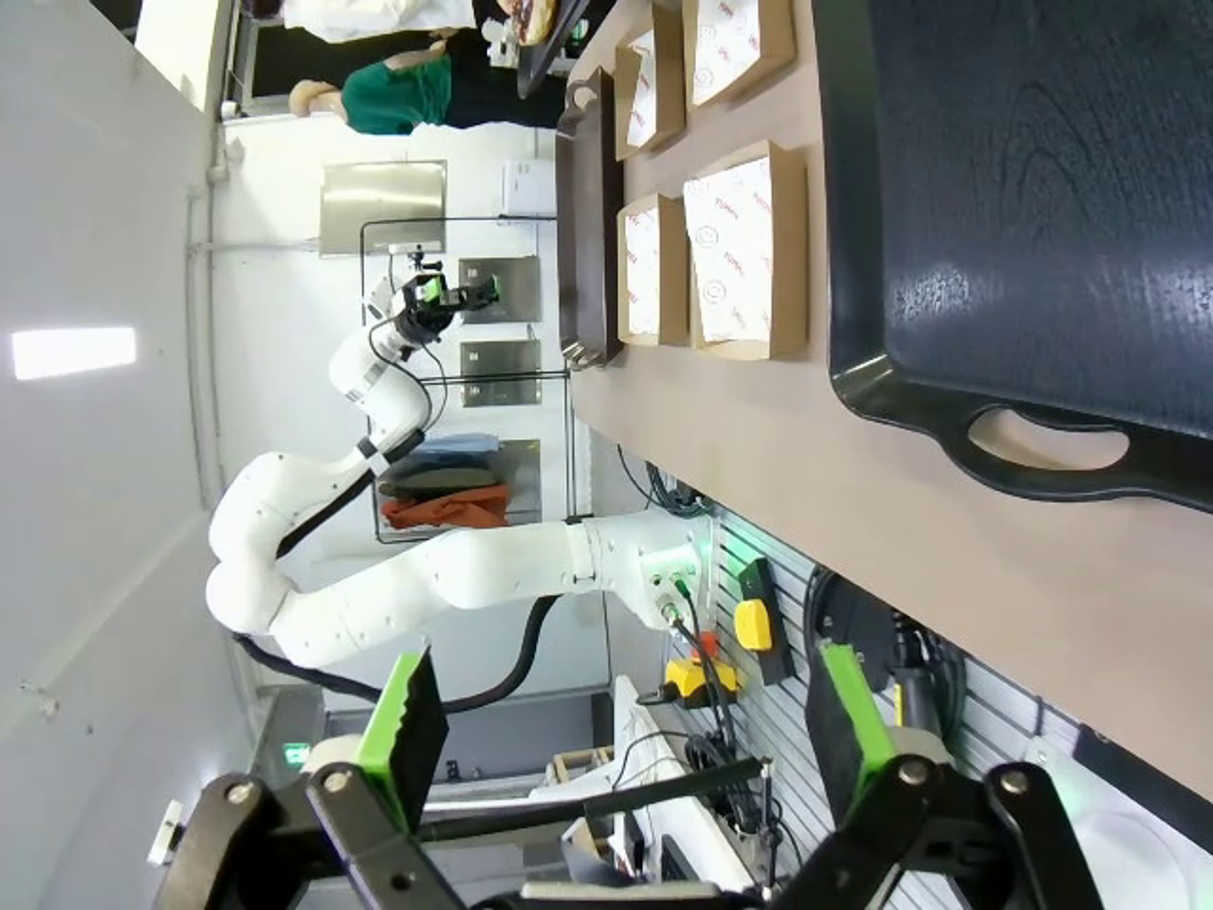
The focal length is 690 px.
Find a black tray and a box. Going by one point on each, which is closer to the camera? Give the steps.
Black tray: at (1020, 143), depth ≈ 23.2 cm
Box: at (654, 222), depth ≈ 62.7 cm
Compare the depths: 23.2 < 62.7
Closer to the camera: black tray
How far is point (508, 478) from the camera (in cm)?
429.5
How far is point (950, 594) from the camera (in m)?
0.31
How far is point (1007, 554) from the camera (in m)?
0.27
